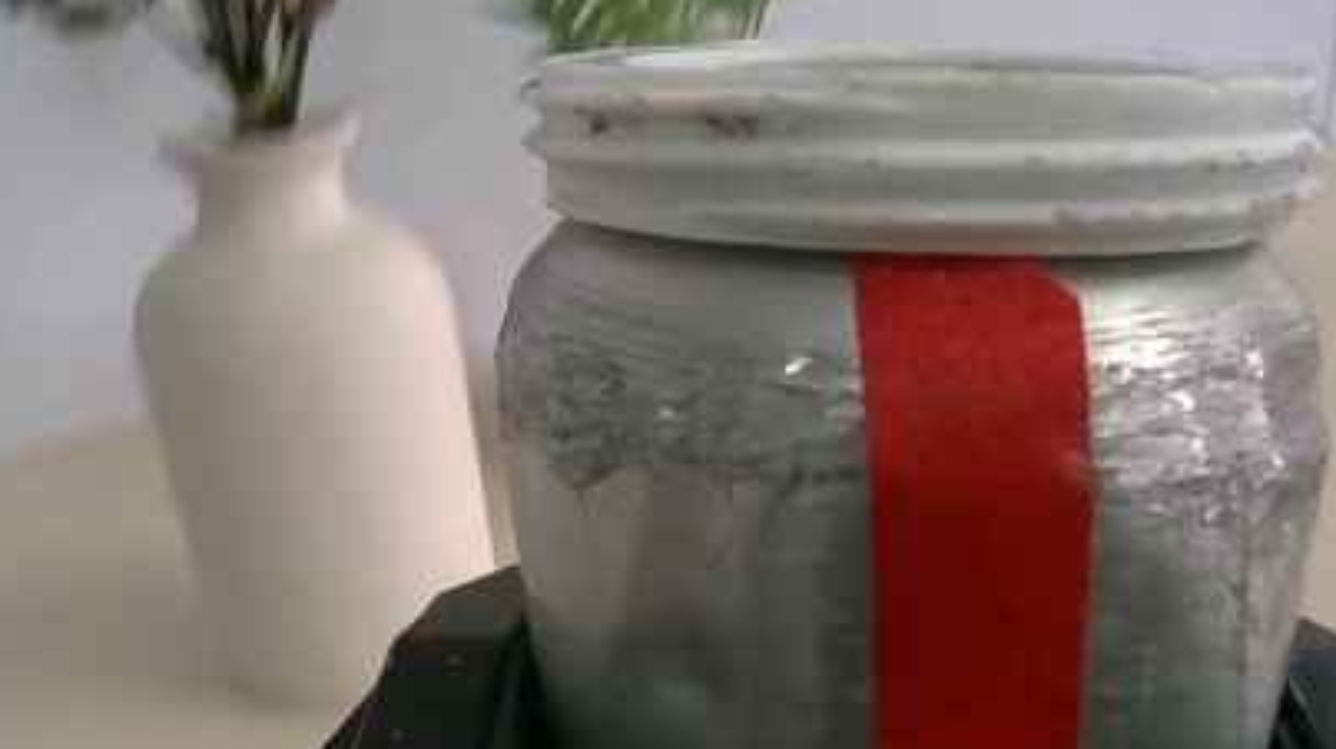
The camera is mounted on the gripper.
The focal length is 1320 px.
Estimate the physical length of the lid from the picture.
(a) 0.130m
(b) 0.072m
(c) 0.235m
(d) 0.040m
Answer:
d
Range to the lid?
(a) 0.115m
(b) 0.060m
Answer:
b
